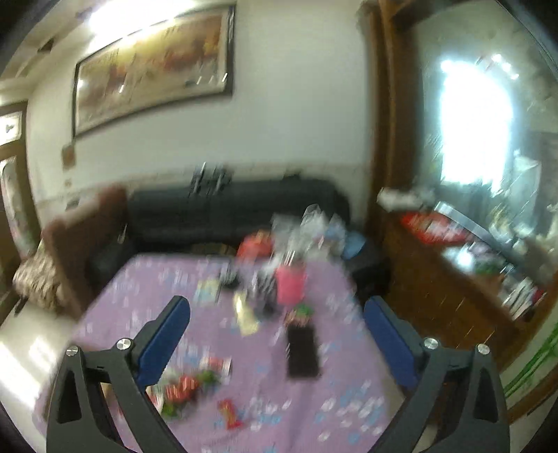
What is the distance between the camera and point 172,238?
4.928 ft

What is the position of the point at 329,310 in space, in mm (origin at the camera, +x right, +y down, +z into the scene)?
(148, 212, 574)

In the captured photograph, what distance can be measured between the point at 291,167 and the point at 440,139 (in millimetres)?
1228

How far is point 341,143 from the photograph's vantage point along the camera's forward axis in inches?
62.40

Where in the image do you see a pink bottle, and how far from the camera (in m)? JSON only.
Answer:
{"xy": [290, 286], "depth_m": 0.567}

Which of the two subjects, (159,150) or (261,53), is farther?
(159,150)

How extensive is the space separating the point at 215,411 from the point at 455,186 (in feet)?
7.59

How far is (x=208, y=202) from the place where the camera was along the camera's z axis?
152.3cm

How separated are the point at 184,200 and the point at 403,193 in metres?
1.56

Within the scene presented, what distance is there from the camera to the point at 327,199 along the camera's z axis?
155.8 centimetres

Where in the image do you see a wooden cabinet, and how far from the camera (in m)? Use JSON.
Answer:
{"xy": [453, 286], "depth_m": 0.614}

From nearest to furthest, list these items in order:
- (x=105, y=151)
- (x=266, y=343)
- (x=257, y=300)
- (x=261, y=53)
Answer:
(x=266, y=343) → (x=257, y=300) → (x=261, y=53) → (x=105, y=151)

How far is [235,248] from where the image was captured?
151.1 cm

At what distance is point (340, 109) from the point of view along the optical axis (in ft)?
4.76

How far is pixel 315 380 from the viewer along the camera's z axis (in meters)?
0.39

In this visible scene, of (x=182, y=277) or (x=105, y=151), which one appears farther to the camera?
(x=105, y=151)

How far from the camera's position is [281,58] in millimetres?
1252

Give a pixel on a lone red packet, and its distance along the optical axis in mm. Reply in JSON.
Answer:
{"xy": [230, 415], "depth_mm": 317}

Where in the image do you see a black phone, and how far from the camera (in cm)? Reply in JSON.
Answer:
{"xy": [302, 352], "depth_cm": 45.7}

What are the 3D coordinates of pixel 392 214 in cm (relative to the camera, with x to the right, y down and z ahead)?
(69.6, -13.2, 115.7)

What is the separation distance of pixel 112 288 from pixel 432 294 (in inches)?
52.97
